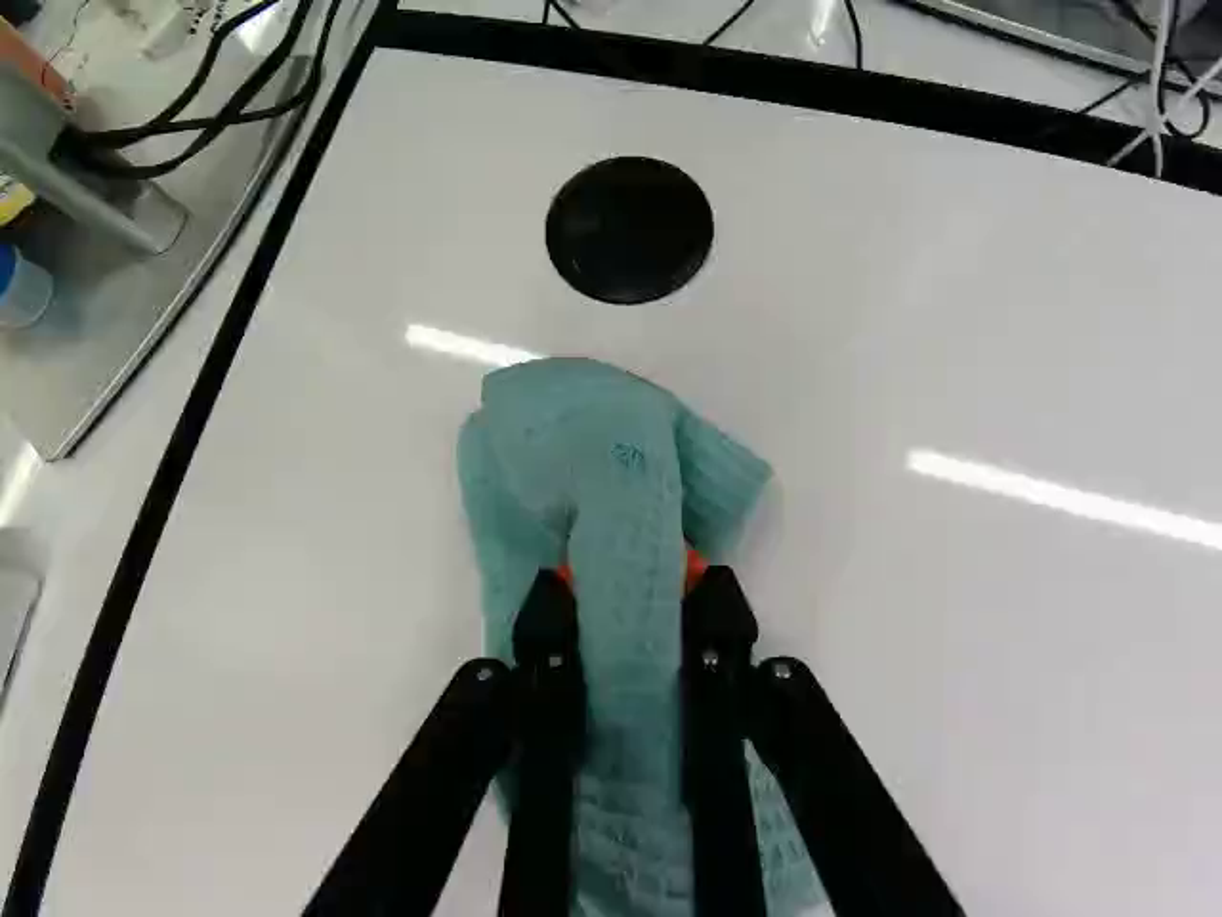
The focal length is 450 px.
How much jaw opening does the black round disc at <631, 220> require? 89 millimetres
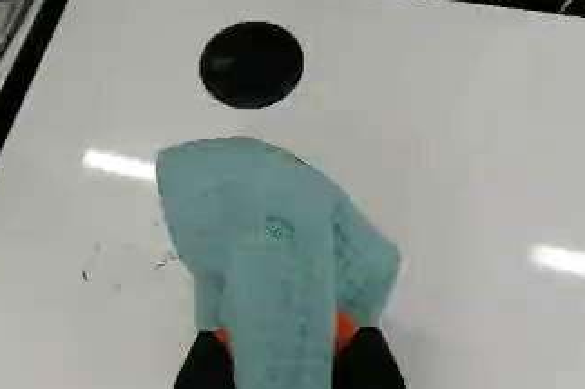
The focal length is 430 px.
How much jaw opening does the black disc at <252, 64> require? 89 millimetres
